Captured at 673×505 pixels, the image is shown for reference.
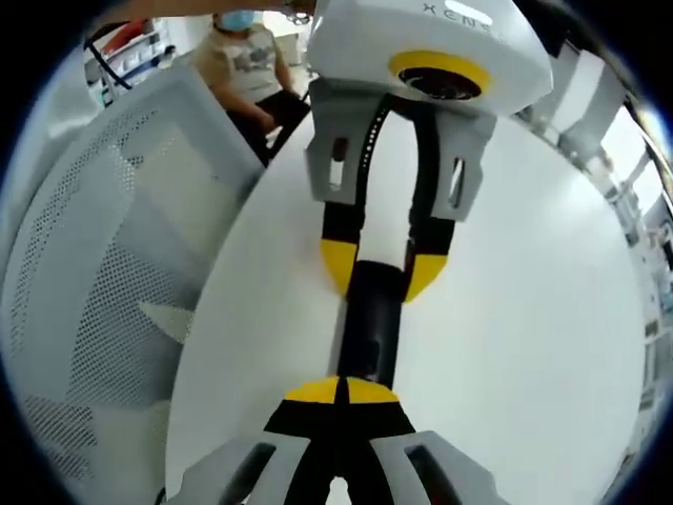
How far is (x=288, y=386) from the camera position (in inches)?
5.33

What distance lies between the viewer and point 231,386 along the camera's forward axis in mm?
132

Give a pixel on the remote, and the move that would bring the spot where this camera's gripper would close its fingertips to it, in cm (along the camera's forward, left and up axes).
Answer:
[372, 326], offset (1.2, -1.1, 1.7)

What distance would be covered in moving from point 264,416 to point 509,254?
0.27 metres

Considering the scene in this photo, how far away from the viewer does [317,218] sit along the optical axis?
0.19 m

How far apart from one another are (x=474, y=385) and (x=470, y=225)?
15.2 cm

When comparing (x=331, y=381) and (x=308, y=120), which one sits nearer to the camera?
(x=331, y=381)

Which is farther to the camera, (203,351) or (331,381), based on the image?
(203,351)

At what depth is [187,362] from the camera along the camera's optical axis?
0.442ft

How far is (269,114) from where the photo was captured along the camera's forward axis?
2.698ft

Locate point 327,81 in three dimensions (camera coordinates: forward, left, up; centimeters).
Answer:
(7.1, 0.5, 8.0)

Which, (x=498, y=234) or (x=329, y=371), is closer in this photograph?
(x=329, y=371)

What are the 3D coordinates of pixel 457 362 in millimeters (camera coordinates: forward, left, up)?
(144, -92, -73)

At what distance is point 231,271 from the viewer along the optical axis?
0.17m

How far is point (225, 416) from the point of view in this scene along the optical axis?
0.12 m

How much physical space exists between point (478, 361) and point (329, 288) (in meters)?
0.14

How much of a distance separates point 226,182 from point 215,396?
0.21 metres

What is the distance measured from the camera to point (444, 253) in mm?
121
